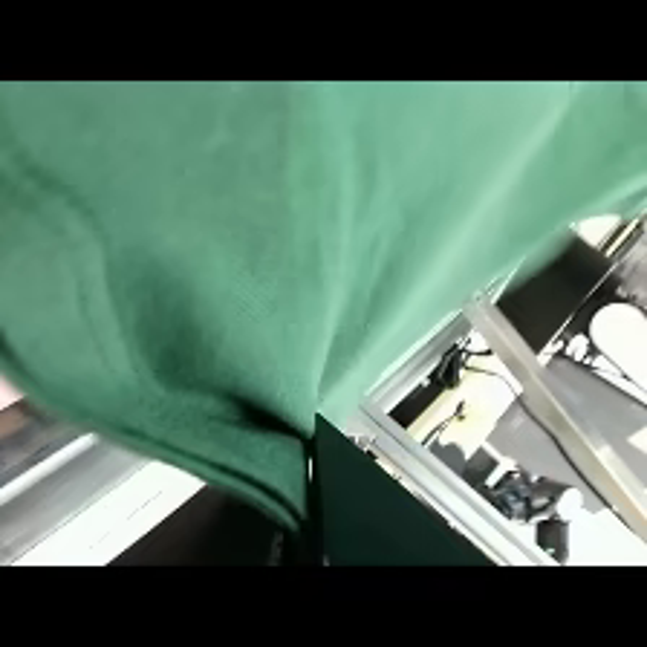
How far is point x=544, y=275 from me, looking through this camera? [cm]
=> 70.7
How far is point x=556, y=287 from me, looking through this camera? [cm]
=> 70.2
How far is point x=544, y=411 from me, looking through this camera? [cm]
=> 55.4
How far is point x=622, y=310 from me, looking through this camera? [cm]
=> 68.3
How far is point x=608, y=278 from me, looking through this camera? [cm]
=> 69.5
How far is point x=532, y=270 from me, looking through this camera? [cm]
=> 71.4
